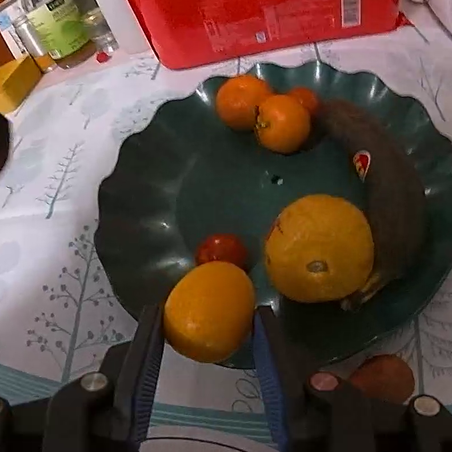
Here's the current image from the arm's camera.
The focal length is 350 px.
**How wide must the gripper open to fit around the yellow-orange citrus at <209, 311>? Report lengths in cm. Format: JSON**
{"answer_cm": 2.9}

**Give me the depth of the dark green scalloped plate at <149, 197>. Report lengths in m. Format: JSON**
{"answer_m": 0.246}

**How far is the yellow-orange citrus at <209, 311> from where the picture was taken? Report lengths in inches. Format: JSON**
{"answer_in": 4.1}

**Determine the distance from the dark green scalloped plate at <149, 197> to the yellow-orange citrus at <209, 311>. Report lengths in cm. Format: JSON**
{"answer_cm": 15.5}

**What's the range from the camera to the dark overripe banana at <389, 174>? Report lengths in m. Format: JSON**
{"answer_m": 0.173}

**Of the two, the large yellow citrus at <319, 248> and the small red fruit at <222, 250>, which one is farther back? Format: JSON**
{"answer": "small red fruit"}

